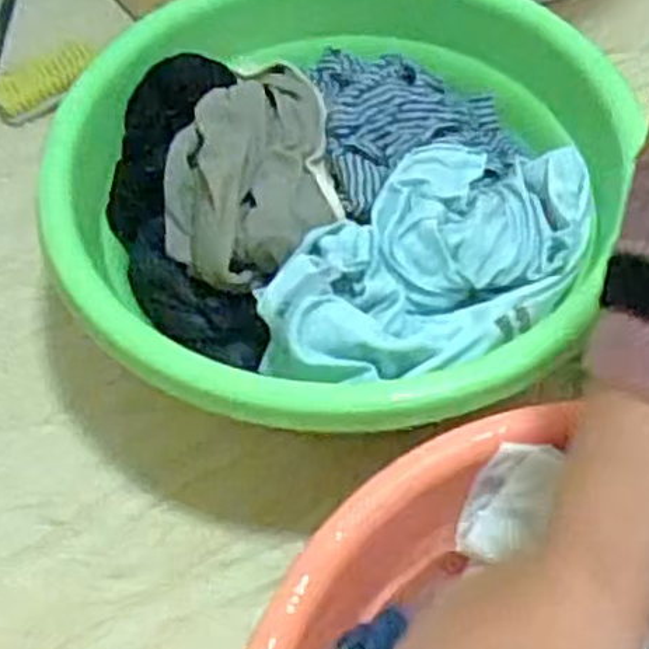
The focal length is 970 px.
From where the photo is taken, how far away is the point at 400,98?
63.4cm

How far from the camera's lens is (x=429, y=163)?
605 millimetres

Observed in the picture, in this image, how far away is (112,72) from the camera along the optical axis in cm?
62.4

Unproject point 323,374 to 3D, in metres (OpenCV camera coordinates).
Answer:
(0.000, 0.027, 0.551)

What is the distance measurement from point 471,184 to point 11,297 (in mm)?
330

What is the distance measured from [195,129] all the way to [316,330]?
0.525 ft

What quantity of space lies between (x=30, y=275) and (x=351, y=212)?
0.256 m

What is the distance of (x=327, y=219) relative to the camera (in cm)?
57.4

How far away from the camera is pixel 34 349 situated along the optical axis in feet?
2.177

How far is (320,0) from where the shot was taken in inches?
26.65

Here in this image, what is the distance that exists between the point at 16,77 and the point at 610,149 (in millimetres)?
461

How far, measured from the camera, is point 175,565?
0.581 m

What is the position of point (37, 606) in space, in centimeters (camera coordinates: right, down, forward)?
(-16.0, 15.5, 57.5)

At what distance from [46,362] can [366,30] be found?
0.322 metres

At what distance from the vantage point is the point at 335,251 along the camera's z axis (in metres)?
0.562

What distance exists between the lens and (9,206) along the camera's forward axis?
73.9 cm

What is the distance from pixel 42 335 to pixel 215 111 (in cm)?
19.4

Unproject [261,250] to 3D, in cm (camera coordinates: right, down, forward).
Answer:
(-3.6, -4.5, 57.0)
